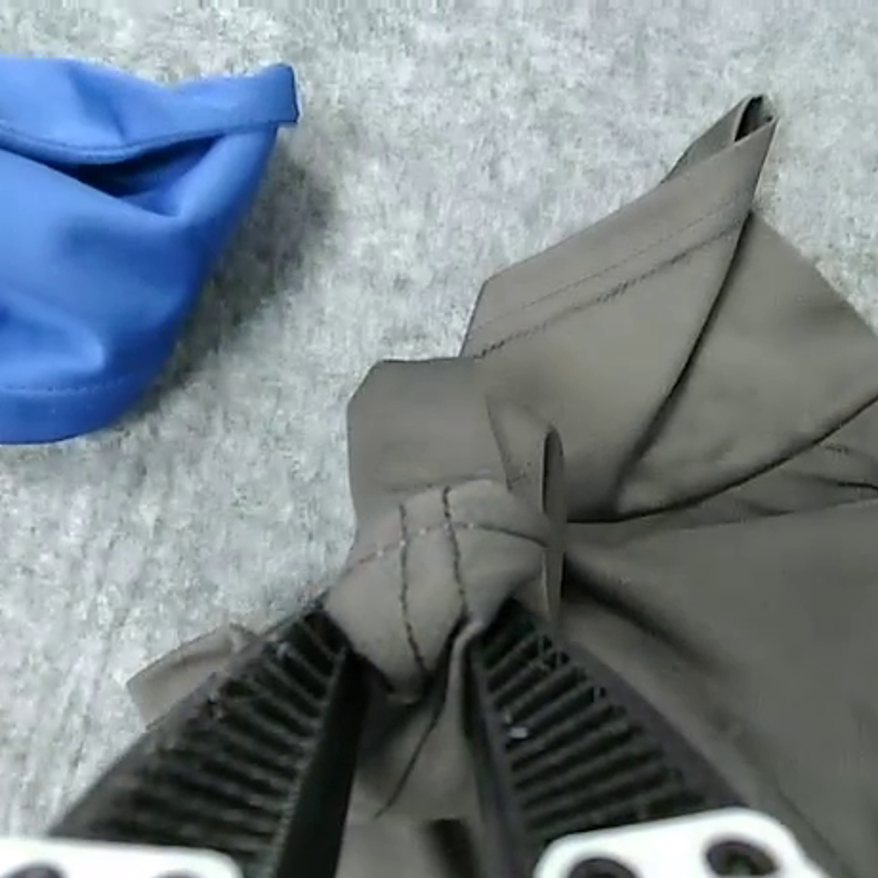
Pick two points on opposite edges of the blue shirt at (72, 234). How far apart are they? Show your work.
Real span ≈ 8.6 cm
Edge pixels: (60, 440), (82, 64)
Apparent span = √((82 - 60)² + (440 - 64)²) = 377 px
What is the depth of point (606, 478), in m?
0.210
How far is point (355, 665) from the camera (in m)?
0.114
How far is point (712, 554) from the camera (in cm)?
21.2
